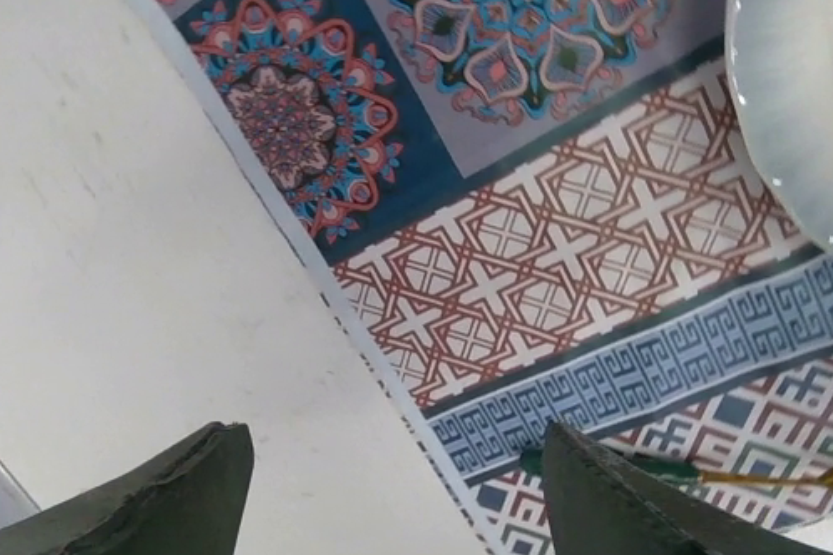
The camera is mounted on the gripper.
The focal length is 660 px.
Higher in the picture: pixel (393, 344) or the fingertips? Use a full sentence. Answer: In the picture, pixel (393, 344) appears higher than the fingertips.
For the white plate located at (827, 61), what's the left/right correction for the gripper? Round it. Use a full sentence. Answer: The off-center distance of the white plate located at (827, 61) from the gripper centerline is 14 centimetres right.
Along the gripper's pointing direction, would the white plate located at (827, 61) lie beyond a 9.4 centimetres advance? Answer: yes
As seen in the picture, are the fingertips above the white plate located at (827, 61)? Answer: No.
